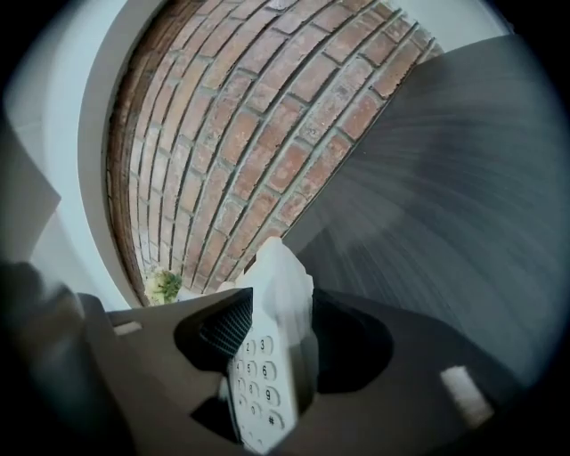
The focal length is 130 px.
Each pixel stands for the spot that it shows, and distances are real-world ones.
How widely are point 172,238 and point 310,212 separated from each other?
482 millimetres

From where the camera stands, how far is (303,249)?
9.07 inches

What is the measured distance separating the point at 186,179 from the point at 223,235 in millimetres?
189

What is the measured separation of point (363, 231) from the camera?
0.130 metres

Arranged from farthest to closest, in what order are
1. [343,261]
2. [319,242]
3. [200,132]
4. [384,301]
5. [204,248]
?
[204,248]
[200,132]
[319,242]
[343,261]
[384,301]

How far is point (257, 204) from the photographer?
329 millimetres

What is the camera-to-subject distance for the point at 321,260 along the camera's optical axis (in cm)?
17.1

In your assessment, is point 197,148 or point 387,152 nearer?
point 387,152

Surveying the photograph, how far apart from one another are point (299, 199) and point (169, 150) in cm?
36.8

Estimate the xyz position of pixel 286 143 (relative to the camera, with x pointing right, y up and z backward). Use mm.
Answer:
(5, 173, -258)

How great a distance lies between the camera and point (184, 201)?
333mm

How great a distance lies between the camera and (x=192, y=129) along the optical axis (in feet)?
0.788

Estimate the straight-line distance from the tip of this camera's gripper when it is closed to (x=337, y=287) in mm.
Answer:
65

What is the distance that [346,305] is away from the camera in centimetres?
6.3

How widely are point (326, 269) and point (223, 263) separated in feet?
1.304

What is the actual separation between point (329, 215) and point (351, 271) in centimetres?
10.9

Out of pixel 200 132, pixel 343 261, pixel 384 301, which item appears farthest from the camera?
pixel 200 132

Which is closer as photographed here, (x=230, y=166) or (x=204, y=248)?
(x=230, y=166)

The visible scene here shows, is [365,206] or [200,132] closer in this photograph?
[365,206]

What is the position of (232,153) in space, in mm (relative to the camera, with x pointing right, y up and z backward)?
(-115, 163, -271)

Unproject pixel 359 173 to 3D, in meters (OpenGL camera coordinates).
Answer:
(0.118, 0.082, -0.186)

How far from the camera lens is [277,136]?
0.825 ft

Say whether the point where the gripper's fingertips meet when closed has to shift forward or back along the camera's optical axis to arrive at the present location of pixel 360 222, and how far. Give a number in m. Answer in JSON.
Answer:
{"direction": "forward", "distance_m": 0.034}

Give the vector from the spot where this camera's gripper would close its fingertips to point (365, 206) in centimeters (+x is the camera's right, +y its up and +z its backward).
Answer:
(10.4, 7.6, -3.8)

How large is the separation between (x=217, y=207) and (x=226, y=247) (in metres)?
0.133

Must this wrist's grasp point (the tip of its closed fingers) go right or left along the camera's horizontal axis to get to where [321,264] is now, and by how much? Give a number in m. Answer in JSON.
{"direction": "right", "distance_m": 0.056}

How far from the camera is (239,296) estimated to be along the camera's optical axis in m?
0.081
